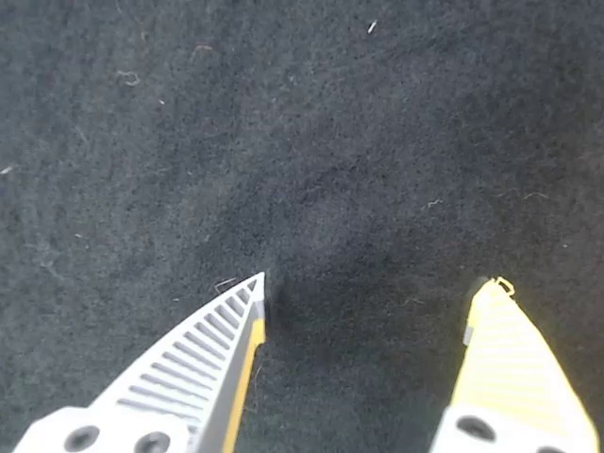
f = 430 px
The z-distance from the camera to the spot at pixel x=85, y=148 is 0.122 m.
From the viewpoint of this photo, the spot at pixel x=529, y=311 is 0.128 m away.
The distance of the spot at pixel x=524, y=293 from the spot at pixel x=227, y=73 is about 0.107 m.
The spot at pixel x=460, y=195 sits 0.124 m from the camera.
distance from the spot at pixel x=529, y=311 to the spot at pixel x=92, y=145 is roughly 0.136 m
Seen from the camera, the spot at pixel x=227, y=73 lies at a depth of 0.120 m.
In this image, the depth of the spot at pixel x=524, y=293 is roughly 0.127 m.
